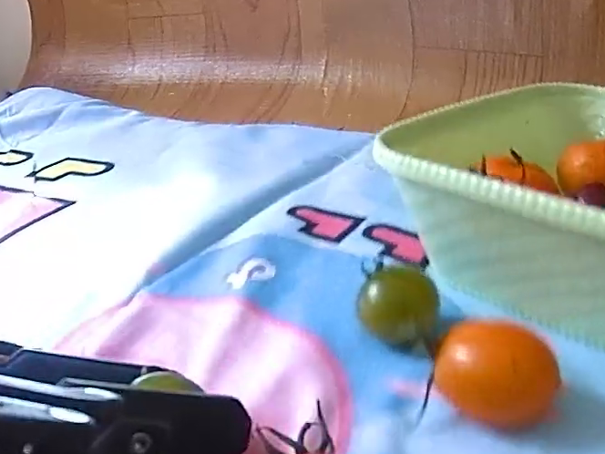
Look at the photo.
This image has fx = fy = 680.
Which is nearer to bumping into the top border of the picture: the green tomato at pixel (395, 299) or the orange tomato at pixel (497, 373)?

The green tomato

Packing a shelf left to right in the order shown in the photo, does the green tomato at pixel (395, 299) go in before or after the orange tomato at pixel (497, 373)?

Before

